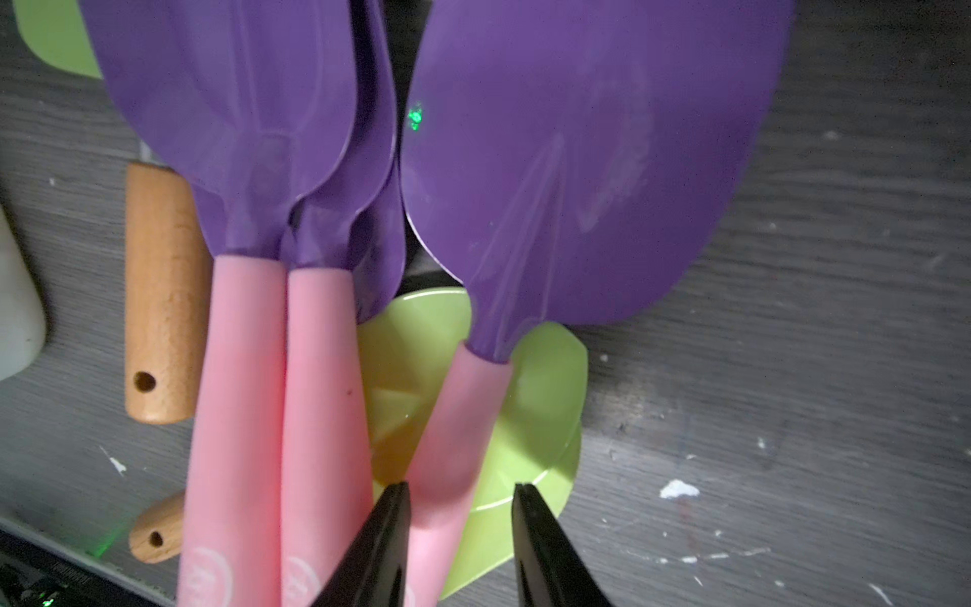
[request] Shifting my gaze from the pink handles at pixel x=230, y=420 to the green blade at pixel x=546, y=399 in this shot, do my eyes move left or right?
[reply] right
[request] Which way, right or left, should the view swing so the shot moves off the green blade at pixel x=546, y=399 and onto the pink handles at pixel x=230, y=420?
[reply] left
